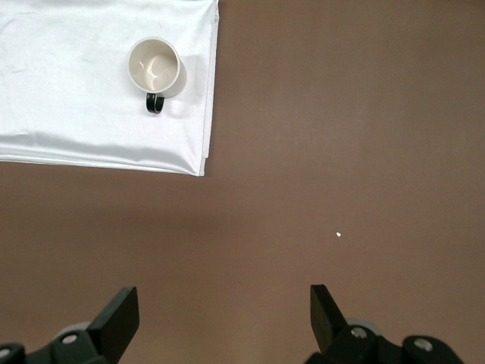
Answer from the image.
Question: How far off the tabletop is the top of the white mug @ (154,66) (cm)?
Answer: 5.0cm.

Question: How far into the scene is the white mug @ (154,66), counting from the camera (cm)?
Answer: 59.3cm.

